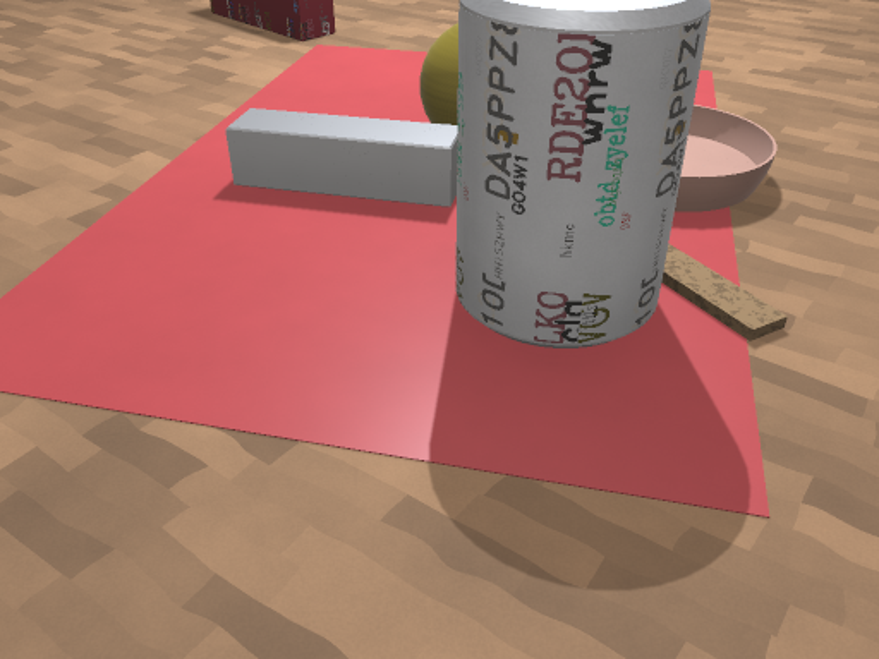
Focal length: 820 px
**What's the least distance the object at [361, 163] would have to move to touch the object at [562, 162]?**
About 0.046 meters.

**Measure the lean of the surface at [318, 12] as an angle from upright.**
About 0°.

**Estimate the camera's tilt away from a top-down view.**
About 55°.

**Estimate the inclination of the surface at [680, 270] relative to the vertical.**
About 89°.

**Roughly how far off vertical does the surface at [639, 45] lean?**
About 0°.

